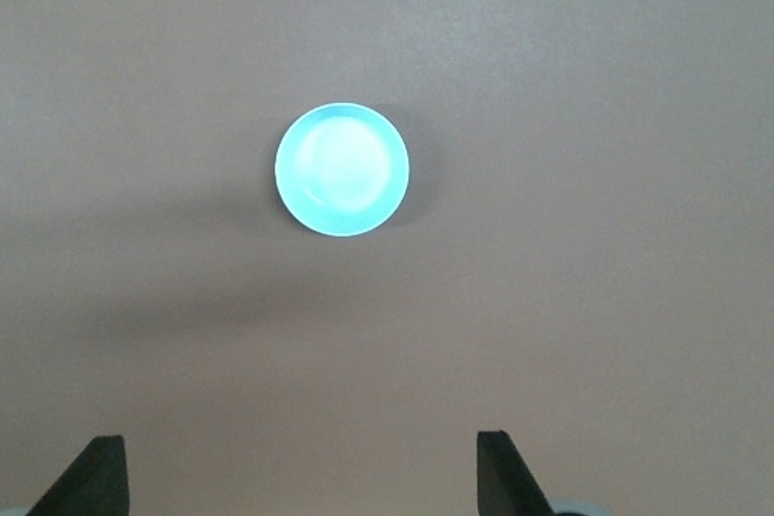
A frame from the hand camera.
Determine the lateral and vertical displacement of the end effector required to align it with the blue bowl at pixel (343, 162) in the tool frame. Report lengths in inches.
Right by 0.6 inches, then up by 2.9 inches.

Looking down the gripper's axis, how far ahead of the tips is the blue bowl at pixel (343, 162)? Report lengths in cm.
Roughly 42.1 centimetres.

